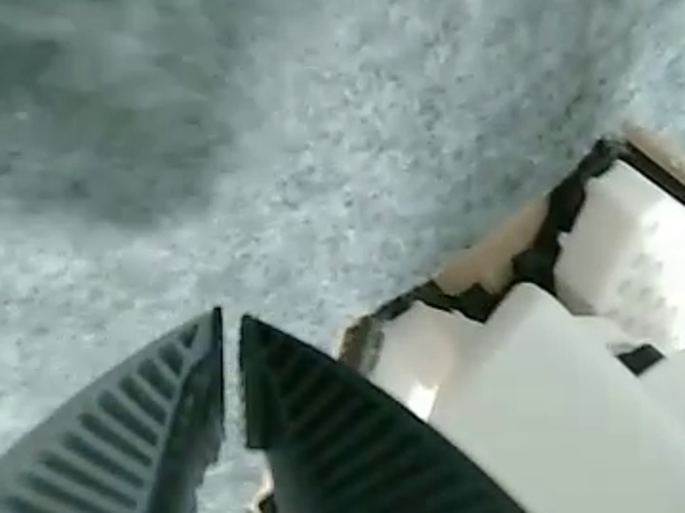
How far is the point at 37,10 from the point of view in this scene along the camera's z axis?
3.84 inches

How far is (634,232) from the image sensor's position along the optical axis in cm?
18.9

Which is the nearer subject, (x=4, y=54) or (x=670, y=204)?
(x=4, y=54)

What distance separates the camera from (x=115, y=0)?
10.3cm

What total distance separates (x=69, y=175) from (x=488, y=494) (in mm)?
69

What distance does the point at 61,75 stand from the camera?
0.349 feet

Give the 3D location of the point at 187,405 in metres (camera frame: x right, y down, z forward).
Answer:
(-0.020, 0.019, 0.112)

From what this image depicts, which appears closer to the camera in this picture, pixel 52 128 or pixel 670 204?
pixel 52 128

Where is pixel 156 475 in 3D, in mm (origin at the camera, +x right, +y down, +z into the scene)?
(-21, 25, 98)

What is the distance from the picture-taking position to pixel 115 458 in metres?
0.100

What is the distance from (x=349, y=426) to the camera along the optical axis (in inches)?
4.30

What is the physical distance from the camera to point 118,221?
0.131 meters

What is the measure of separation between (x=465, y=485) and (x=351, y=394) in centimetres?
2.1

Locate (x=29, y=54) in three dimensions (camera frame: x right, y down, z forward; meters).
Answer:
(-0.038, -0.024, 0.101)

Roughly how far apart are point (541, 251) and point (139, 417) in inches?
4.95

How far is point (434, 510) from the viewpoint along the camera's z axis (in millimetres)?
96

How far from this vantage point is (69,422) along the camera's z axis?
4.14 inches
